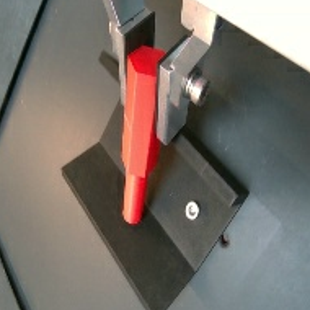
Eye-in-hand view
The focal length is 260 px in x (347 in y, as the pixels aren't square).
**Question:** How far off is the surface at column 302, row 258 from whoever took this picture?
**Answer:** The camera is 0.164 m from the surface at column 302, row 258.

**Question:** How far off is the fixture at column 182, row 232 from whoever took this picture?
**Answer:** The camera is 0.193 m from the fixture at column 182, row 232.

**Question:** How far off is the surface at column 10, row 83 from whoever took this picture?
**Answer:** The camera is 0.313 m from the surface at column 10, row 83.

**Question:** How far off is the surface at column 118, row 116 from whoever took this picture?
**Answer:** The camera is 0.225 m from the surface at column 118, row 116.

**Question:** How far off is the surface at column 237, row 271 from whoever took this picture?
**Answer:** The camera is 0.181 m from the surface at column 237, row 271.

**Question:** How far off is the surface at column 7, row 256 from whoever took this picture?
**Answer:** The camera is 0.299 m from the surface at column 7, row 256.

